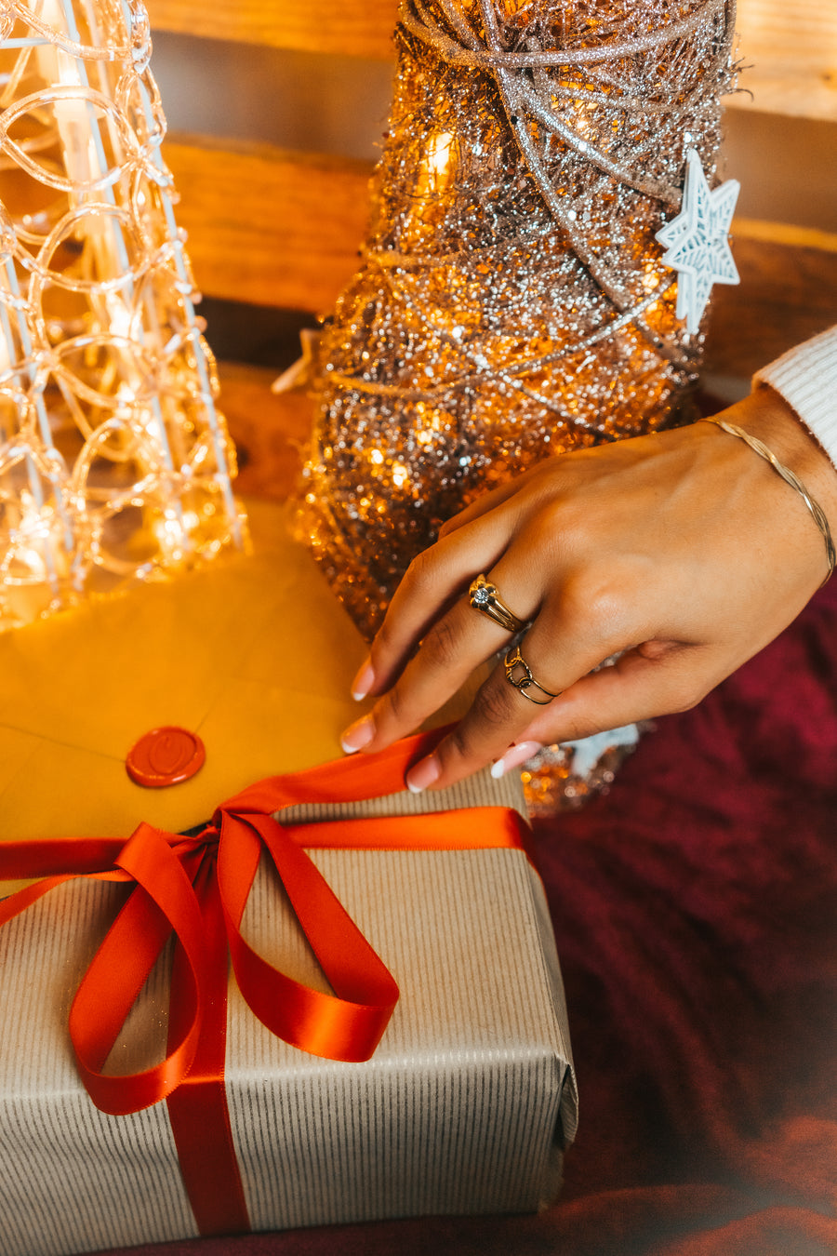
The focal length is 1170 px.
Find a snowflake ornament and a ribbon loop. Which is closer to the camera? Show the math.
Snowflake ornament: at (700, 241), depth ~ 37.7 cm
Ribbon loop: at (132, 969), depth ~ 33.2 cm
Compare the depths: 33.2 < 37.7
Closer: ribbon loop
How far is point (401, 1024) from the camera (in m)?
0.33
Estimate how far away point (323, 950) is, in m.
0.34
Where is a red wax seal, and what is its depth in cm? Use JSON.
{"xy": [165, 757], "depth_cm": 38.0}
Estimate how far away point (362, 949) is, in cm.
33.8
